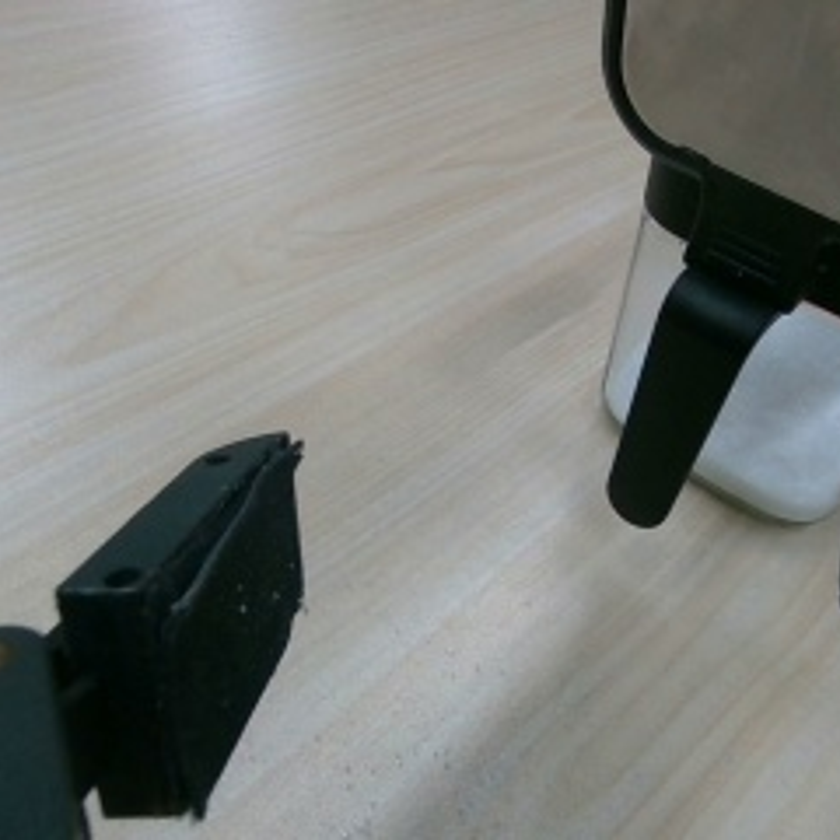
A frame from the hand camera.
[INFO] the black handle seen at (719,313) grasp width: 1.6 cm.
